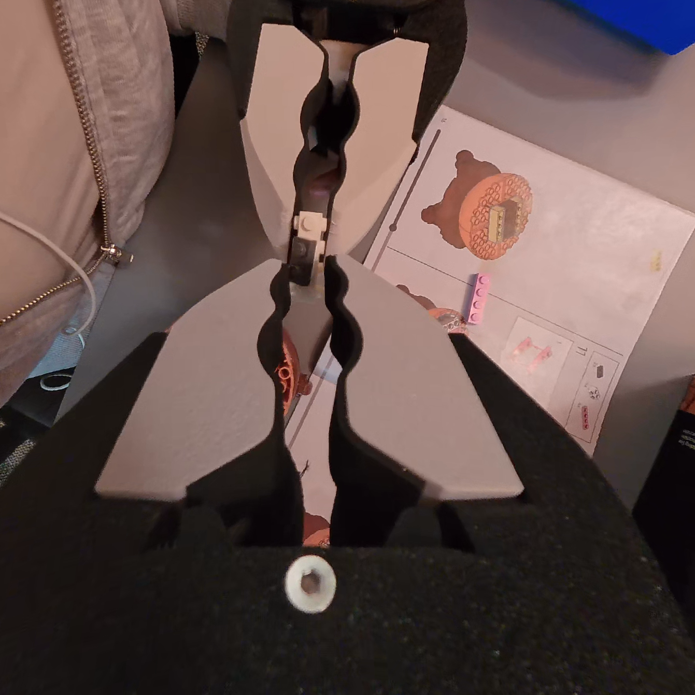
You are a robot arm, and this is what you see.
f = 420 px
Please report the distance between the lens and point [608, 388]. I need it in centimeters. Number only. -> 28.3
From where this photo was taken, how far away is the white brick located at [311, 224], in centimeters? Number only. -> 13.9
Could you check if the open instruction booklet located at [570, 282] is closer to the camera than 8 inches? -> no
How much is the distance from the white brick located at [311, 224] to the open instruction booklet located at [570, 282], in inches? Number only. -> 8.1
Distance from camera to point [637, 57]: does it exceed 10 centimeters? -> yes
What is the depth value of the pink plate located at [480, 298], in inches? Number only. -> 10.6
